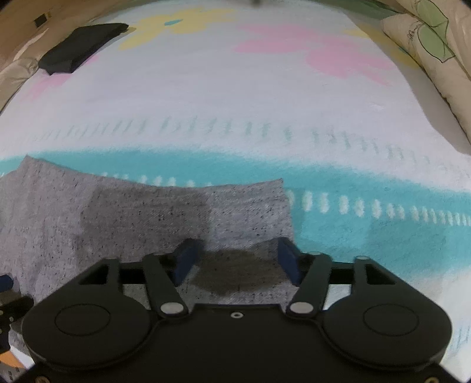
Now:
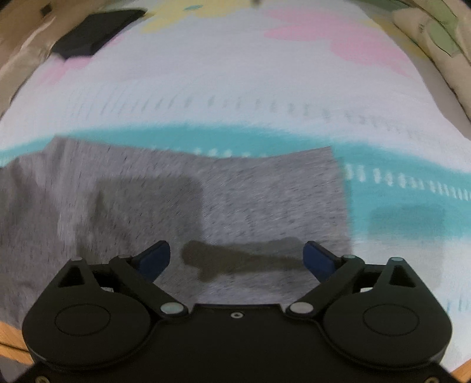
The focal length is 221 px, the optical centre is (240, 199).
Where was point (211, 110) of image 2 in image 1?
[163, 133]
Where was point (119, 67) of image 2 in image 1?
[91, 85]
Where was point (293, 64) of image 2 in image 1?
[259, 78]
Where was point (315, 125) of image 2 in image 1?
[273, 146]
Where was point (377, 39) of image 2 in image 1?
[362, 49]
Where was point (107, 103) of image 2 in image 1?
[74, 124]
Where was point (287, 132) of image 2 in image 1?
[238, 156]
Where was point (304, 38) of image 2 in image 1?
[279, 50]
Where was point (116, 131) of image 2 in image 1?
[77, 154]
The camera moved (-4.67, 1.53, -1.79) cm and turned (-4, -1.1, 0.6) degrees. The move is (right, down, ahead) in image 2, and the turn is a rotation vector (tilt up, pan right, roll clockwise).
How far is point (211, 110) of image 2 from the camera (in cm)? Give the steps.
Match in image 1: (163, 133)
Lens distortion: too large to triangulate
Estimated depth ≈ 23.6 cm
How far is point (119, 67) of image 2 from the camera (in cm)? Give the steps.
Match in image 1: (91, 85)
Lens distortion: too large to triangulate
Estimated depth ≈ 29.8 cm
